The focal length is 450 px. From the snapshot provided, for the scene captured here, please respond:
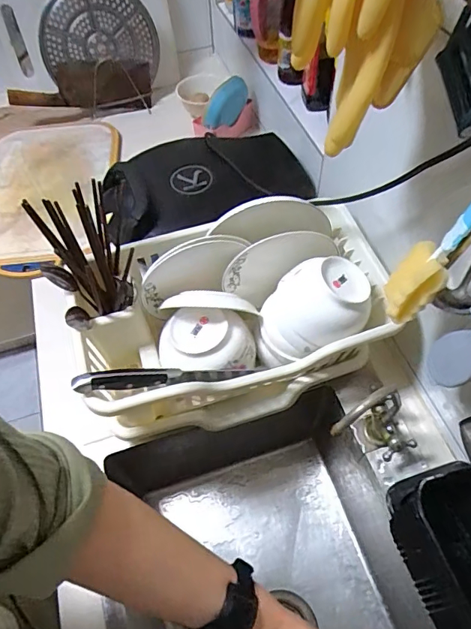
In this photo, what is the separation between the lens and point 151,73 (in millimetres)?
1119

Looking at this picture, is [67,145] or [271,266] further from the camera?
[67,145]

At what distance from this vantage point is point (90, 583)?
1.159 ft

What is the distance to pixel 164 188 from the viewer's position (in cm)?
85.9

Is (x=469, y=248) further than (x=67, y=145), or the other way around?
(x=67, y=145)

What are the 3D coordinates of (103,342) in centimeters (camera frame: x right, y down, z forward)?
(-18.9, 4.0, 64.4)

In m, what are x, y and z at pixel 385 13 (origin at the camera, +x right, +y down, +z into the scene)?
(0.102, -0.205, 0.308)

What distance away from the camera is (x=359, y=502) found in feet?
2.323

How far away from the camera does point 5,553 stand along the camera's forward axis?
0.309m

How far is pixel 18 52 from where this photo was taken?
59.84 inches

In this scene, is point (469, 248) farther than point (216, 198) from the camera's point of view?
No

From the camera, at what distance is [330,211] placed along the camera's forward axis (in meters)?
0.664

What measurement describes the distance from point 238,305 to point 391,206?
24.5 cm

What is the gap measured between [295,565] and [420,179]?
1.997ft

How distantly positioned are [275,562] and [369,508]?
17.9 centimetres

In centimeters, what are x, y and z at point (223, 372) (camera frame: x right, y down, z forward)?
(-1.5, 7.7, 59.7)

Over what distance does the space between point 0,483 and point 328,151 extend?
0.365 m

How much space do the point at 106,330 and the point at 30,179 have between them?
1.758 ft

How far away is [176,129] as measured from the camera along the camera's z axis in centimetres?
117.5

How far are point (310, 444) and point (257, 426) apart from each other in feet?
0.335

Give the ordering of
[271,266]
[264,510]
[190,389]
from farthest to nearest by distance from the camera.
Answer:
[264,510] > [271,266] > [190,389]

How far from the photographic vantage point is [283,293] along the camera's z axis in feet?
2.031

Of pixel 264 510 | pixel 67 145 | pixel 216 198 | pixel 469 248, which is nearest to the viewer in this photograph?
pixel 469 248
